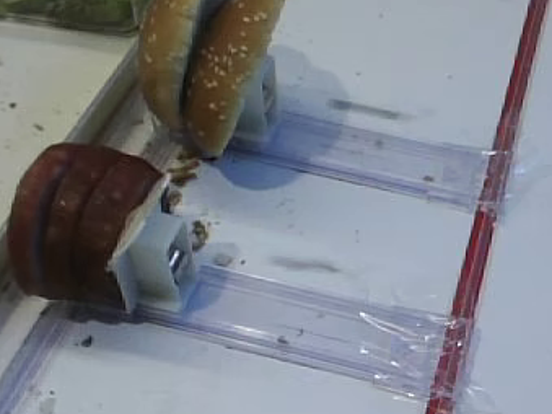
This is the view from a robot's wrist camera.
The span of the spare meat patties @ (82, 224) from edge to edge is 1.8 inches.
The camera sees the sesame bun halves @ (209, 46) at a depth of 13.0 inches.
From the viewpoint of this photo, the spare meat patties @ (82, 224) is 11.7 inches away.
